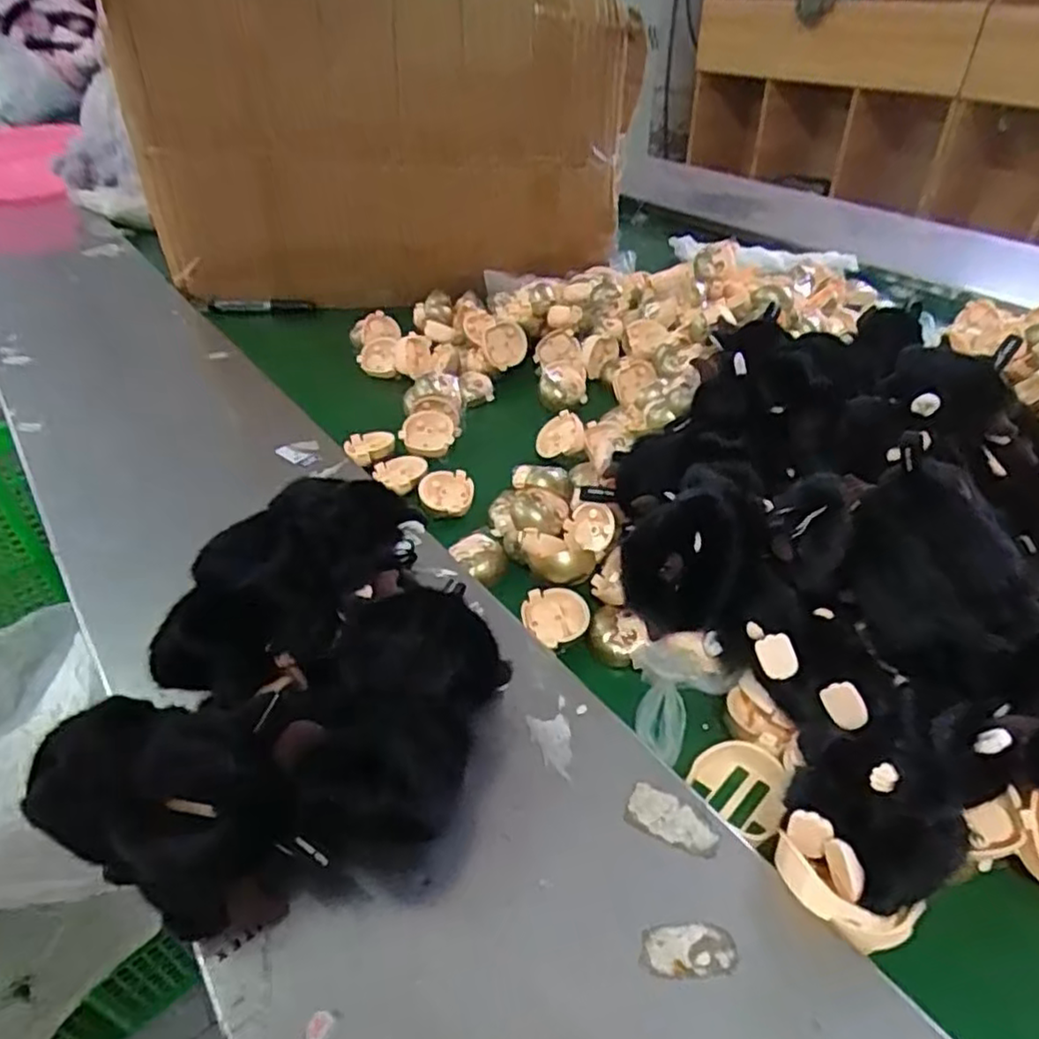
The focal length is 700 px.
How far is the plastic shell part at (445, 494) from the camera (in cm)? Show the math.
Edges: (417, 493), (474, 493)
Actual size: about 5.1 cm
Size in the image = 474 - 417 = 57 px
Depth = focal length * actual size / size in the image = 700 * 5.1 / 57 = 62.6 cm
